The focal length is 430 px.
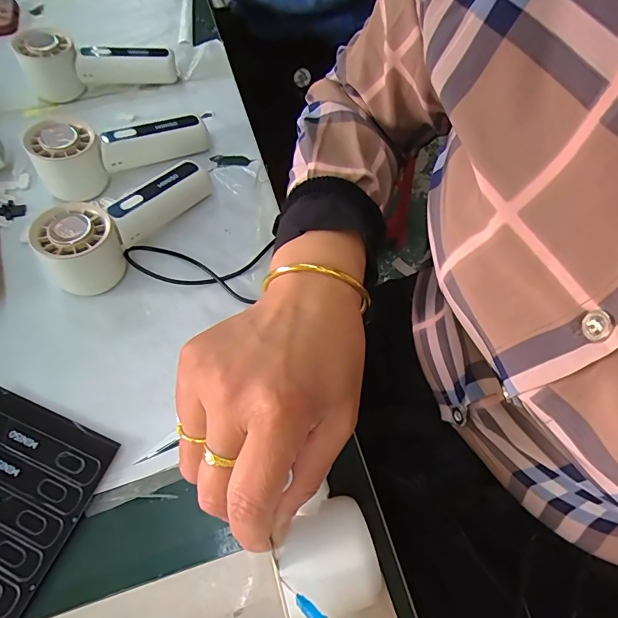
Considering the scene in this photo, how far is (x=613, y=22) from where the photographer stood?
0.15m

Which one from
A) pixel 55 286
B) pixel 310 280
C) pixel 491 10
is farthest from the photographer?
pixel 55 286

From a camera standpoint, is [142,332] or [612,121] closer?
[612,121]

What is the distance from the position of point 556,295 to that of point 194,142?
37.2cm

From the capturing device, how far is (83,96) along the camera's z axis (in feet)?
1.63

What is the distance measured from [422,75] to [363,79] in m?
0.04

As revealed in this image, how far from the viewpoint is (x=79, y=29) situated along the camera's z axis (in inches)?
22.74

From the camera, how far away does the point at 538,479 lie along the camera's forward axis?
0.897 feet

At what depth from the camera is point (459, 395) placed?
30.2 cm

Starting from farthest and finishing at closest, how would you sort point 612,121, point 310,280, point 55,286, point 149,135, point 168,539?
point 149,135 > point 55,286 > point 168,539 > point 310,280 > point 612,121

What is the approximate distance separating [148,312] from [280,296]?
16.5 cm

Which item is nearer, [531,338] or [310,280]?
[531,338]

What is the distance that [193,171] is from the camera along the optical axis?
38.9 centimetres

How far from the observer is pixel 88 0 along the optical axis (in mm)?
588

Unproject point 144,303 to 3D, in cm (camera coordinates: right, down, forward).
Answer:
(-13.5, -0.4, 35.4)

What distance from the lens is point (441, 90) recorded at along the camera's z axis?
7.85 inches

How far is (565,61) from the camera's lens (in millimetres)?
167

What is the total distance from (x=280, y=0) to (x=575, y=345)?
25.21 inches

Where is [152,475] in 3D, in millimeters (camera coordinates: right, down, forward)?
(-106, 112, 289)

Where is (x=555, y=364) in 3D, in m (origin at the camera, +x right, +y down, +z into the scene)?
(0.103, 0.023, 0.181)

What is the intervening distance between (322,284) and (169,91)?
0.39 metres

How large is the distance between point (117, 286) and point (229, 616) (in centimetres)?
25.3
